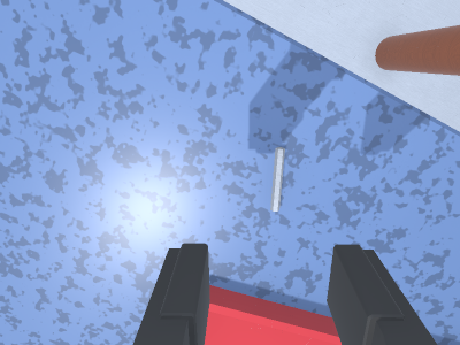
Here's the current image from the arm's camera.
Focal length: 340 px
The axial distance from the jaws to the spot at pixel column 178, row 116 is 0.074 m.
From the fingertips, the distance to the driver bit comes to 0.070 m.
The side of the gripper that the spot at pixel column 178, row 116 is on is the left.
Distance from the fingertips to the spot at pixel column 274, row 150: 0.077 m.
